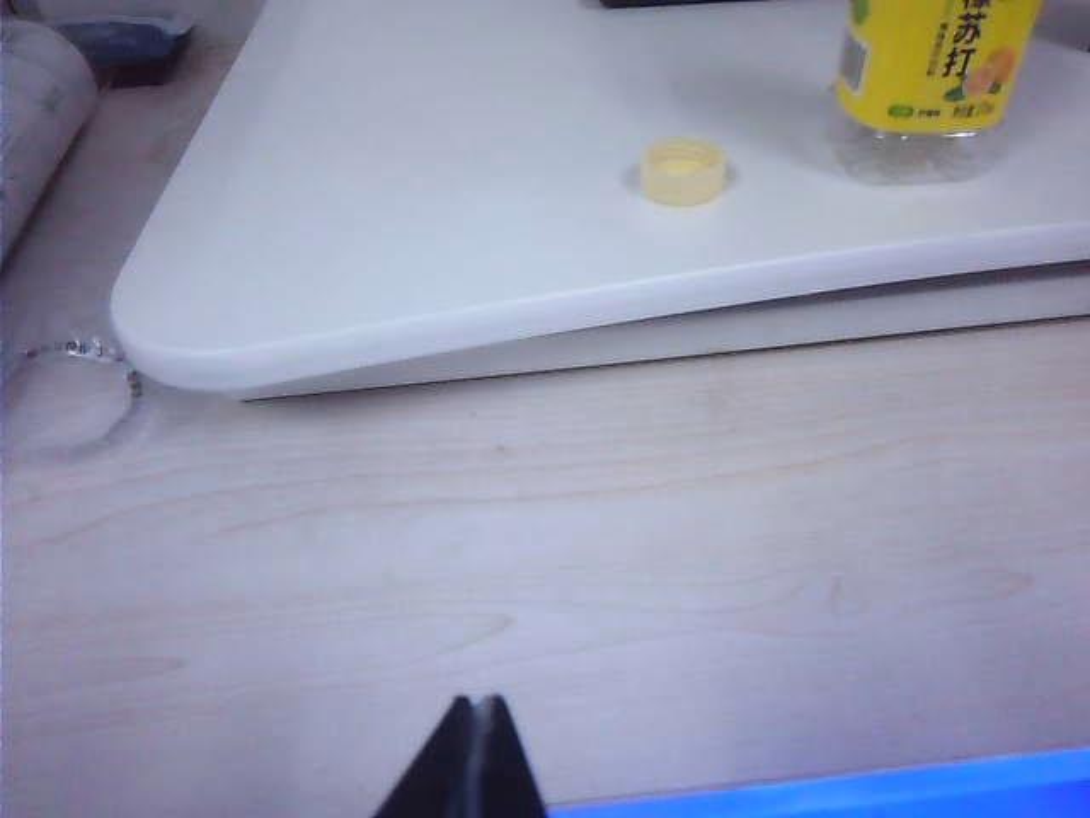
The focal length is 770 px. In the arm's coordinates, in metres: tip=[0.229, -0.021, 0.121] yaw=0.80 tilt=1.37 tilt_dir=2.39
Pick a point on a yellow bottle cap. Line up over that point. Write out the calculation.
Yellow bottle cap: at (685, 171)
Where the gripper would land: below the picture
Error right in the picture ≈ 0.052 m
Error up in the picture ≈ 0.243 m
Picture right, in the arm's axes = (cos(yaw), sin(yaw)) = (cos(0.80), sin(0.80)) = (0.697, 0.717)
Picture up, in the arm's axes = (-sin(yaw), cos(yaw)) = (-0.717, 0.697)
Move = error right · picture right + error up · picture up = 0.052 · (0.697, 0.717) + 0.243 · (-0.717, 0.697) = (-0.138, 0.207) m
Target = tip + move = (0.229, -0.021) + (-0.138, 0.207) = (0.091, 0.186) m
Length of the move = √((-0.138)² + 0.207²) = 0.249 m
Lined up to begin with (within 0.02 m)? 0.249 ≥ 0.02, so no
